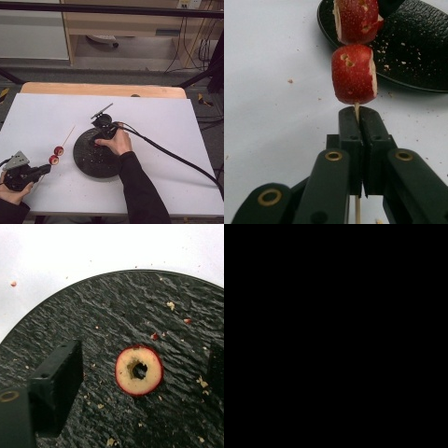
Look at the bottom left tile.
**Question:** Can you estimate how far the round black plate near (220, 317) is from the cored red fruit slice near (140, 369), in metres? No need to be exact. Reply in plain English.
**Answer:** The estimated distance from the round black plate near (220, 317) to the cored red fruit slice near (140, 369) is 0.06 metres.

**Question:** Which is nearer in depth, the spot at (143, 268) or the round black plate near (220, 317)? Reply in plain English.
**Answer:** Comparing how far the spot at (143, 268) and the round black plate near (220, 317) are from the camera, the nearer is the round black plate near (220, 317).

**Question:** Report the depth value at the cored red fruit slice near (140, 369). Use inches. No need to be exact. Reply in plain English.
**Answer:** In this image, the depth of the cored red fruit slice near (140, 369) is roughly 5 inches.

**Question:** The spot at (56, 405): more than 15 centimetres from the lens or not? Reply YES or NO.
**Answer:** NO.

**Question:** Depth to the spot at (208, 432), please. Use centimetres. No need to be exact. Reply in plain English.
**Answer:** The spot at (208, 432) appears at a camera distance of 11 centimetres.

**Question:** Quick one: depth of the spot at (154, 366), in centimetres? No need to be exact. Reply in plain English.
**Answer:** From the viewpoint of this photo, the spot at (154, 366) is 11 centimetres away.

